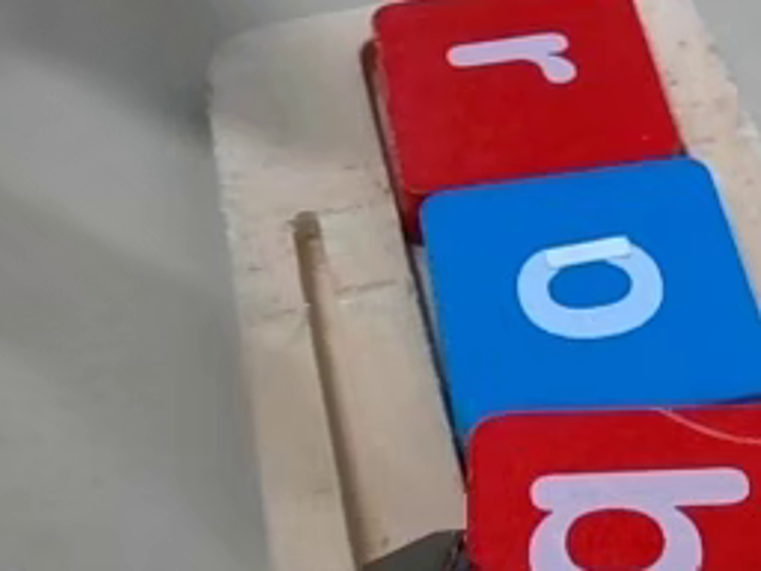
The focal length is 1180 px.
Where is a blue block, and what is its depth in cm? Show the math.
Location: (590, 289)
Edge pixels: (434, 319), (743, 275)
Apparent size = √((743 - 434)² + (319 - 275)²) = 312 px
Actual size ≈ 2.9 cm
Distance = focal length · actual size / apparent size = 1180 · 2.9 / 312 = 11.0 cm
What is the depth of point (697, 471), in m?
0.098
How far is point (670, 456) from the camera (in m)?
0.099
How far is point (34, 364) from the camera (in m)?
0.124
